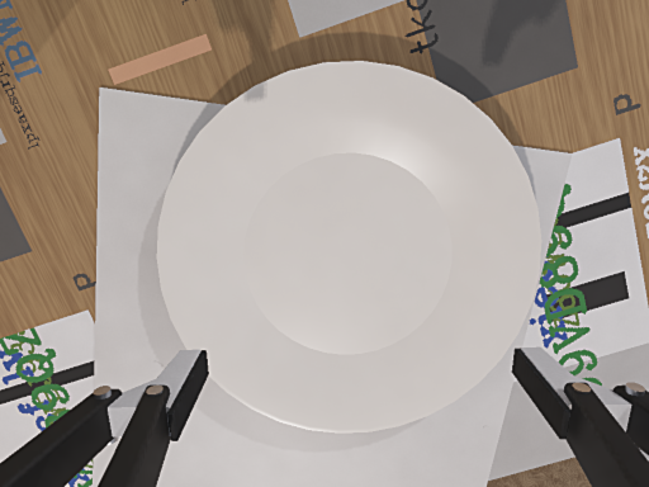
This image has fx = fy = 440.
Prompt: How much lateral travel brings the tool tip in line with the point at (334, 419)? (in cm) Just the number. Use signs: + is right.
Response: -0.7

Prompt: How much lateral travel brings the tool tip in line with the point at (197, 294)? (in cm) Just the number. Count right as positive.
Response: -9.2

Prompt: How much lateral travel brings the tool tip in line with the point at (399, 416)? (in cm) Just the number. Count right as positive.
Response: +3.6

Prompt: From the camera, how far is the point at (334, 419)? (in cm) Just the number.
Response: 28.8

